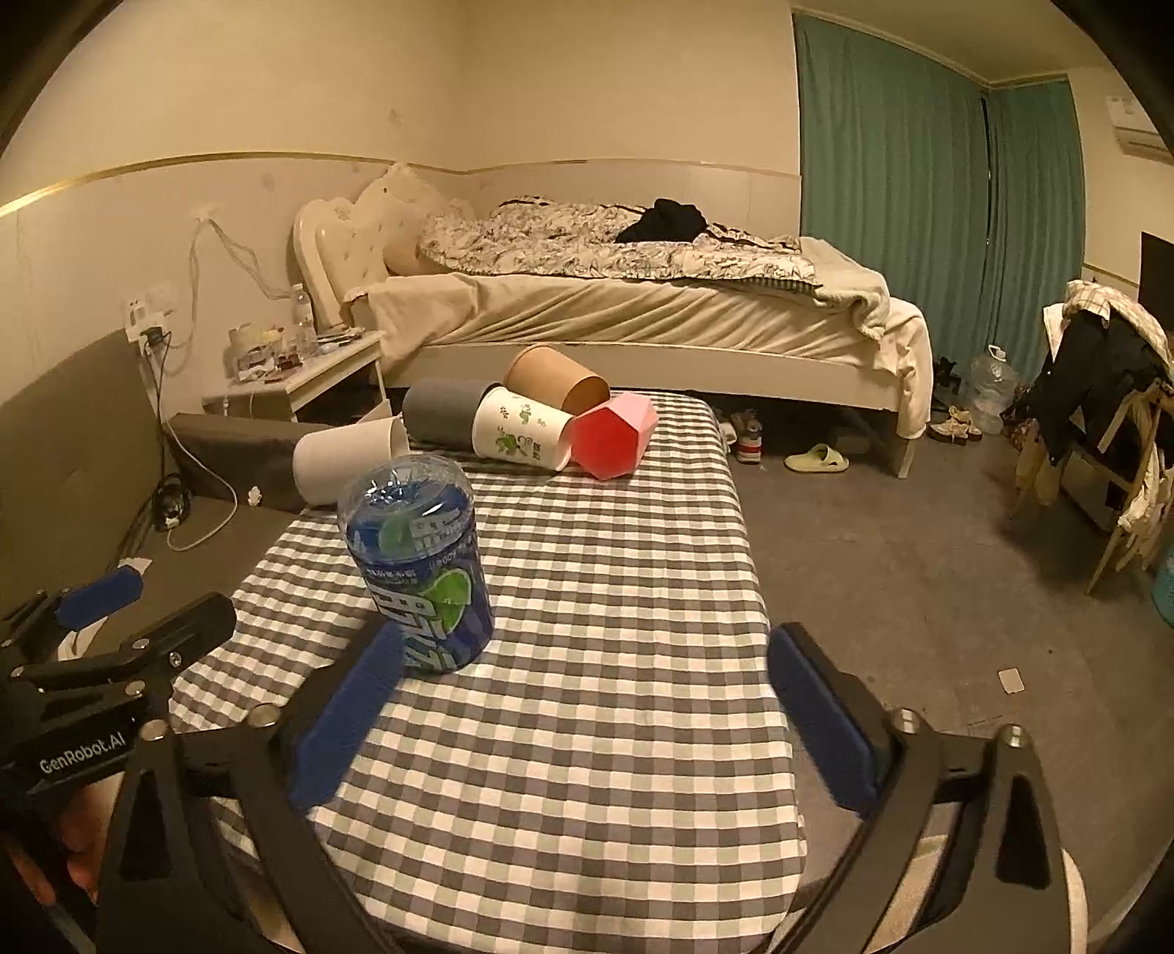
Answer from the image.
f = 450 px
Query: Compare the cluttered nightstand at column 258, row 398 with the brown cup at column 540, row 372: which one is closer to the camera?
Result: the brown cup
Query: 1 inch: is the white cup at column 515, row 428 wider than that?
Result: yep
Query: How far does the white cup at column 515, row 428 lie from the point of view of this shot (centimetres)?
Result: 39.6 centimetres
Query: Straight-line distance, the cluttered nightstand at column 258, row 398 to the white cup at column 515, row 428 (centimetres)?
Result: 88.7 centimetres
